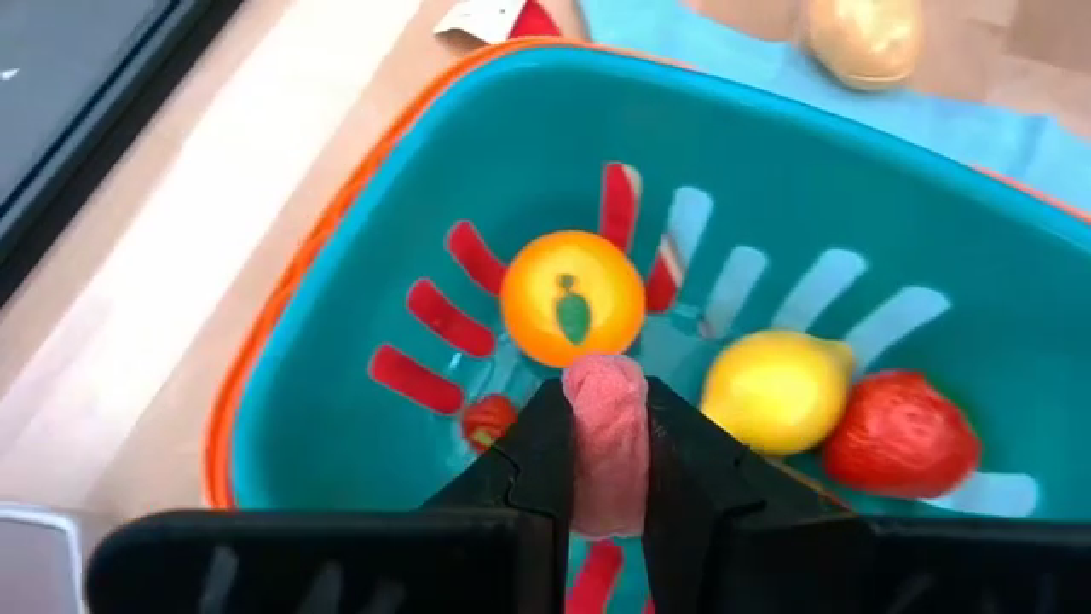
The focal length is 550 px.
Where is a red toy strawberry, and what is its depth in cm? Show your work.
Location: (900, 432)
Opposite edges: (881, 493), (935, 389)
Span in pixels = sqrt((935 - 881)^2 + (493 - 389)^2) = 117 px
Real span ≈ 3.8 cm
Depth = focal length * real span / span in pixels = 550 * 3.8 / 117 = 17.9 cm
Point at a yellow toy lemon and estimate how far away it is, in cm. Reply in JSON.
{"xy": [776, 391], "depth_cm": 18.3}
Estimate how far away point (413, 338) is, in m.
0.199
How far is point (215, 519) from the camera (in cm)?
3.5
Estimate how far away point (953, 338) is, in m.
0.178
